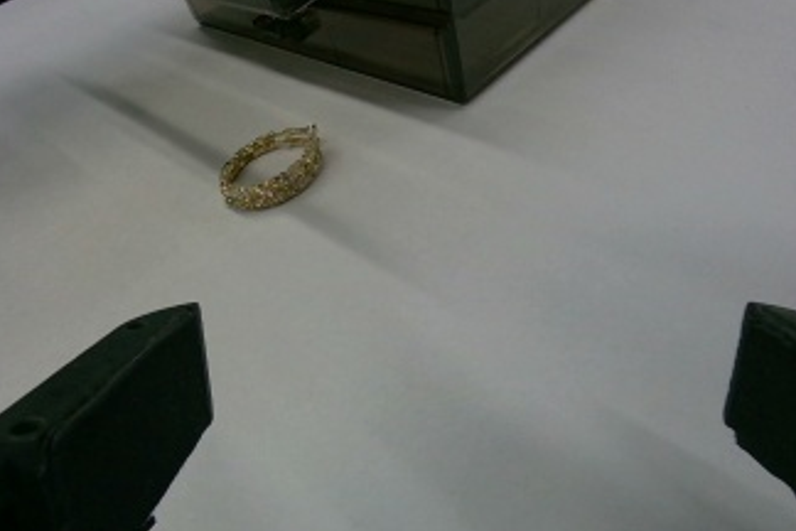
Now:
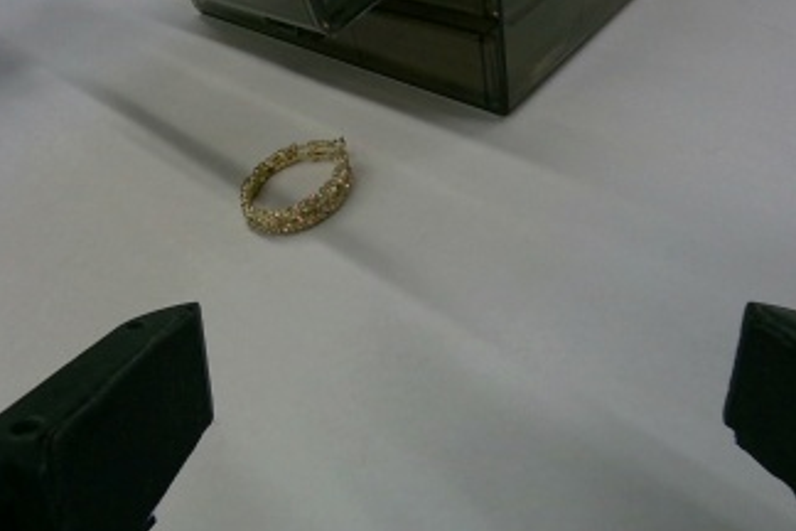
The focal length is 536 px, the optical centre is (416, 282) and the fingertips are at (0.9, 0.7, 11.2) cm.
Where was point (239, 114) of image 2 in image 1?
[226, 109]
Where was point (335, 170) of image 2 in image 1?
[305, 152]
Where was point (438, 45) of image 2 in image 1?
[402, 40]
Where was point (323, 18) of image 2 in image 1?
[279, 4]
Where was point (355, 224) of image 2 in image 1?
[324, 201]
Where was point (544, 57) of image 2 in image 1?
[499, 50]
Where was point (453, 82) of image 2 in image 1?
[418, 75]
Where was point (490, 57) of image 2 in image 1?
[445, 49]
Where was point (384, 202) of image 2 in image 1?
[352, 182]
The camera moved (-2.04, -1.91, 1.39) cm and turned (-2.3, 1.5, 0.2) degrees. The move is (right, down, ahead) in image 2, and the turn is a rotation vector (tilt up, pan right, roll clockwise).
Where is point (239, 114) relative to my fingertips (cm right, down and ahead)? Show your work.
In image 1: (226, 109)
Lens distortion: small
Corrected for the turn = (226, 109) rotated by (2.3, -1.5, -0.2) degrees = (207, 84)
Parallax in x = 207 − 239 = -32 px
Pixels from centre = 207 − 416 = -209 px
Depth = (focal length × move right − pixels from centre × move ahead) ÷ parallax = (536 × (-2.04) − (-209) × 1.39) ÷ (-32) = (-1093.44 − (-290.51)) ÷ (-32) = -802.93 ÷ (-32) = 25.1 cm
Right of the camera = (x − centre x) × depth ÷ focal length = (239 − 416) × 25.1 ÷ 536 = -8.3 cm
Down from the camera = (y − centre y) × depth ÷ focal length = (114 − 282) × 25.1 ÷ 536 = -7.9 cm
Offset = (right, down, depth) − fingertips = (-8.3, -7.9, 25.1) − (0.9, 0.7, 11.2) = (-9.2, -8.6, 13.9) cm
Would closing now pinch that exact spot? no
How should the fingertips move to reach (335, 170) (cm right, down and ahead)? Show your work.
In image 1: (305, 152)
Lens distortion: small
Corrected for the turn = (305, 152) rotated by (2.3, -1.5, -0.2) degrees = (289, 129)
Parallax in x = 289 − 335 = -46 px
Pixels from centre = 289 − 416 = -127 px
Depth = (focal length × move right − pixels from centre × move ahead) ÷ parallax = (536 × (-2.04) − (-127) × 1.39) ÷ (-46) = (-1093.44 − (-176.53)) ÷ (-46) = -916.91 ÷ (-46) = 19.9 cm
Right of the camera = (x − centre x) × depth ÷ focal length = (335 − 416) × 19.9 ÷ 536 = -3.0 cm
Down from the camera = (y − centre y) × depth ÷ focal length = (170 − 282) × 19.9 ÷ 536 = -4.2 cm
Offset = (right, down, depth) − fingertips = (-3.0, -4.2, 19.9) − (0.9, 0.7, 11.2) = (-3.9, -4.9, 8.7) cm
Would closing now pinch that exact spot? no
